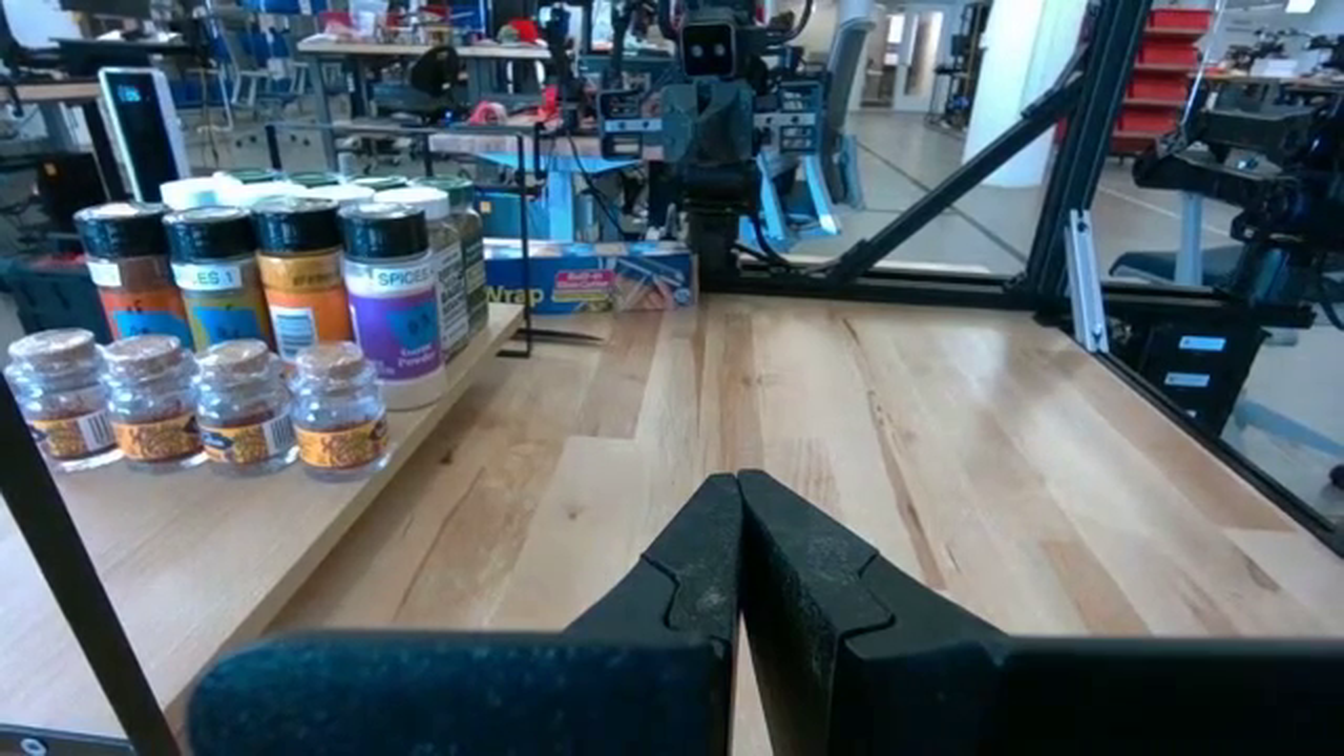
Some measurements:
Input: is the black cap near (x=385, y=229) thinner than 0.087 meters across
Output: yes
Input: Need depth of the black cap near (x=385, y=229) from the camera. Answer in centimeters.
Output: In this image, the depth of the black cap near (x=385, y=229) is roughly 34.9 centimeters.
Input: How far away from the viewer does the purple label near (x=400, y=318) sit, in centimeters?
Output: The depth of the purple label near (x=400, y=318) is 36.8 centimeters.
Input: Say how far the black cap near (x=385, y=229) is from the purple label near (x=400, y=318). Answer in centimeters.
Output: As the crow flies, the black cap near (x=385, y=229) to the purple label near (x=400, y=318) is 4.7 centimeters.
